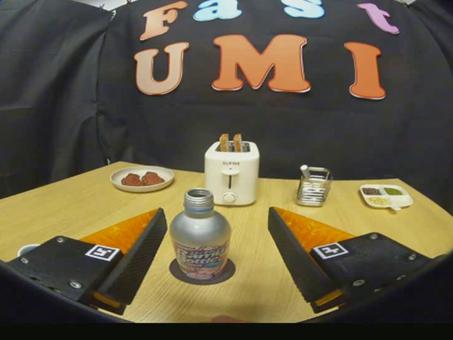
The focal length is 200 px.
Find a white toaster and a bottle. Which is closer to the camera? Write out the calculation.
White toaster: pixel (231, 166), depth ≈ 47.5 cm
Bottle: pixel (198, 227), depth ≈ 20.2 cm
Depths: 20.2 < 47.5
Answer: bottle
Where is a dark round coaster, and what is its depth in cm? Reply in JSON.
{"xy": [228, 270], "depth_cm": 26.7}
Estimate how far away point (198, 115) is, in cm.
85.8
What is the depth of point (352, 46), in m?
0.576
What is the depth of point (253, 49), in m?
0.722
